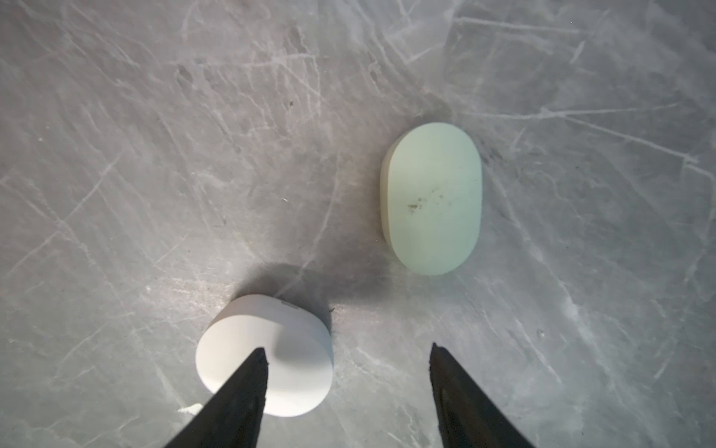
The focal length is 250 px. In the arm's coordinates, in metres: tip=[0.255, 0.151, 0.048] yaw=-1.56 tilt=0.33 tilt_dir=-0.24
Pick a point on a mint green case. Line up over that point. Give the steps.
Mint green case: pixel (433, 202)
Going straight down, the gripper lands at: (345, 310)
Offset right in the image ≈ 0.034 m
Offset up in the image ≈ 0.056 m
Image right, in the arm's axes = (cos(yaw), sin(yaw)) = (cos(-1.56), sin(-1.56)) = (0.011, -1.000)
Image up, in the arm's axes = (-sin(yaw), cos(yaw)) = (1.000, 0.011)
Move = offset right · image right + offset up · image up = 0.034 · (0.011, -1.000) + 0.056 · (1.000, 0.011) = (0.056, -0.033) m
New position = tip + move = (0.255, 0.151) + (0.056, -0.033) = (0.311, 0.118) m
Distance to move = √(0.056² + (-0.033)²) = 0.065 m
Lined up to begin with (within 0.02 m)? 0.065 ≥ 0.02, so no
